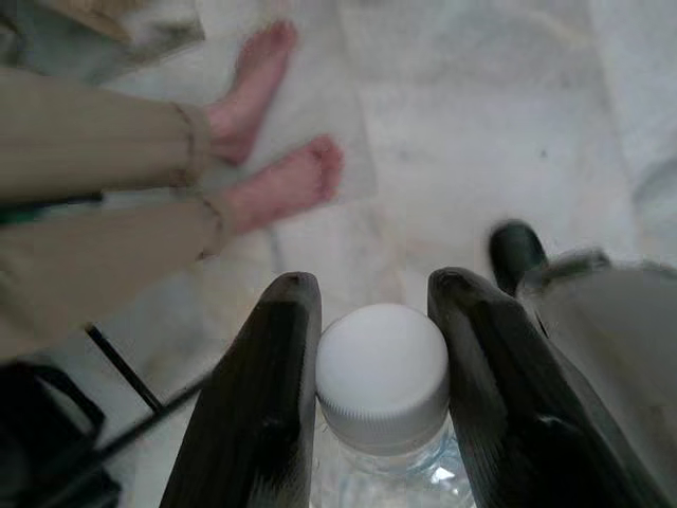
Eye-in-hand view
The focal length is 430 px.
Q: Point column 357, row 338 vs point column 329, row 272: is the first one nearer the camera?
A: Yes
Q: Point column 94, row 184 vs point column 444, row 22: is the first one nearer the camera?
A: Yes
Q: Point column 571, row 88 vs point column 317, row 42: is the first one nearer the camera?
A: Yes
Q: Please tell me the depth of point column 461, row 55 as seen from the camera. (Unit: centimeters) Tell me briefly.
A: It's 59.5 cm away.
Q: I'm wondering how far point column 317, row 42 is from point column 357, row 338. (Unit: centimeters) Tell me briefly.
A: ~66.2 cm
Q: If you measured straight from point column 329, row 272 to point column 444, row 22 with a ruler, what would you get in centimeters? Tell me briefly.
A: Roughly 39.5 cm in a straight line.
